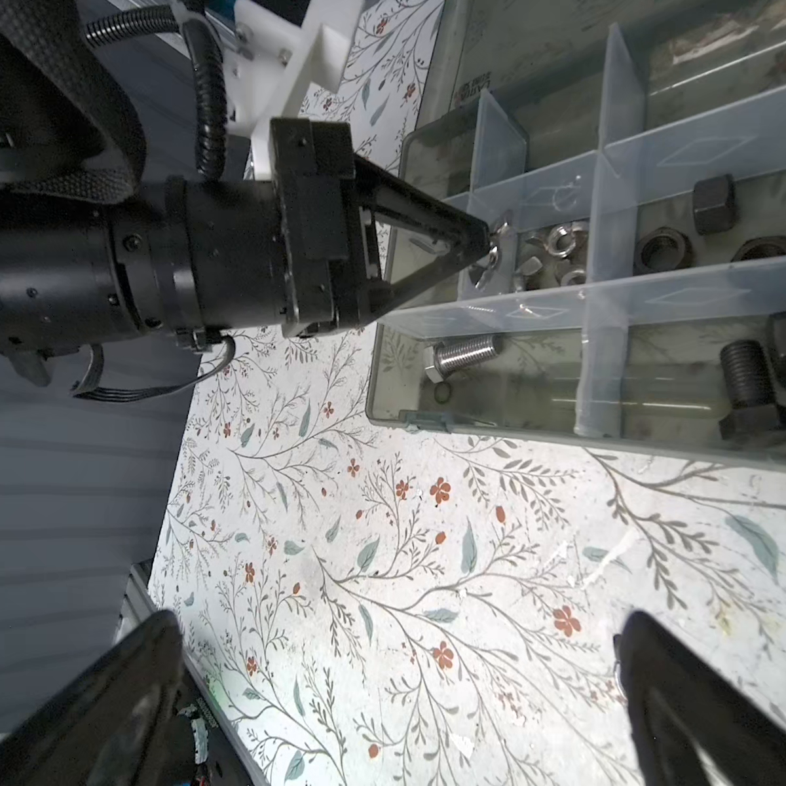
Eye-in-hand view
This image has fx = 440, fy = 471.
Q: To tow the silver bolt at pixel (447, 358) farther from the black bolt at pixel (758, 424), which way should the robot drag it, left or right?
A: left
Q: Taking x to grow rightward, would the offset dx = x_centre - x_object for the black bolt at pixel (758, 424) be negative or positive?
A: negative
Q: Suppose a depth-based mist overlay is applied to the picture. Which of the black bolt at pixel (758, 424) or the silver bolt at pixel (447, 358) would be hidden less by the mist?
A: the black bolt
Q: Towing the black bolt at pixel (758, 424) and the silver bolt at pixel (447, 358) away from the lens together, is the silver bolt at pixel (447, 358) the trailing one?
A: no
